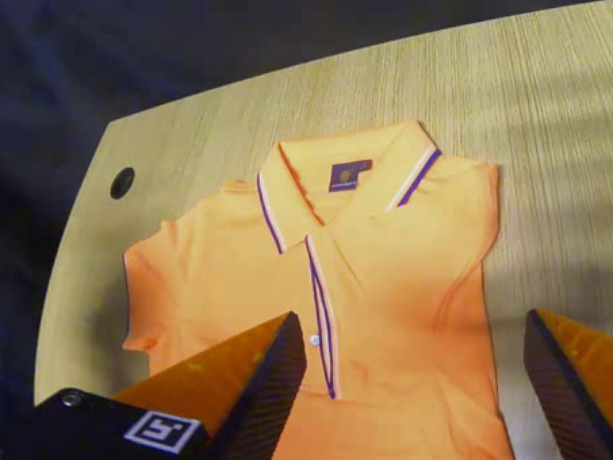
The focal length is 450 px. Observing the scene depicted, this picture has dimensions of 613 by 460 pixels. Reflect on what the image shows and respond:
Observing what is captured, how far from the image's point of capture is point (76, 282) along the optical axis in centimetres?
56.9

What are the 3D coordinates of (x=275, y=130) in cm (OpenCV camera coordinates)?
(-3.6, -12.2, 47.0)

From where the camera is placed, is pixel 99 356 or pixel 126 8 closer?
pixel 126 8

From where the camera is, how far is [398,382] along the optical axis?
0.277 metres

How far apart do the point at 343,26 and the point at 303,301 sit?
12.52 inches

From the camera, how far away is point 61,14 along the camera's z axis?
43.1cm

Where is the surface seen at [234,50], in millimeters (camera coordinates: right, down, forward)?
(-95, -238, 482)

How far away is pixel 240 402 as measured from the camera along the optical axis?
0.348ft

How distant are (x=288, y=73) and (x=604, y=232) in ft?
1.342

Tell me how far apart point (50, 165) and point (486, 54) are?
828 millimetres

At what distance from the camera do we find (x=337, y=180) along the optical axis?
385 mm

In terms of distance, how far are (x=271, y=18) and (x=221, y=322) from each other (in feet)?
1.153

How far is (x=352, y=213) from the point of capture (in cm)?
35.8

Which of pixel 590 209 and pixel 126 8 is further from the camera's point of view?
pixel 126 8

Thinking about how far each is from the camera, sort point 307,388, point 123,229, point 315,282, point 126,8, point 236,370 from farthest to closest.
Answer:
point 123,229, point 126,8, point 315,282, point 307,388, point 236,370

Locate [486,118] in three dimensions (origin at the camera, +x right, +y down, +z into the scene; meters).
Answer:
(0.151, -0.104, 0.333)

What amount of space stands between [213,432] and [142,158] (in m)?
0.578

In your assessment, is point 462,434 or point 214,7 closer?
point 462,434

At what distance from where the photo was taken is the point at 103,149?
705mm

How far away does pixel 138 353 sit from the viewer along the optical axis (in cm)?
44.8

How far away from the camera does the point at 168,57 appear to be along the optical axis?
0.509 m

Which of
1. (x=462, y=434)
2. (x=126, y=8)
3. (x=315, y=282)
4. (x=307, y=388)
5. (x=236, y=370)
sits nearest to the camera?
(x=236, y=370)

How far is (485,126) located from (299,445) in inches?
12.75
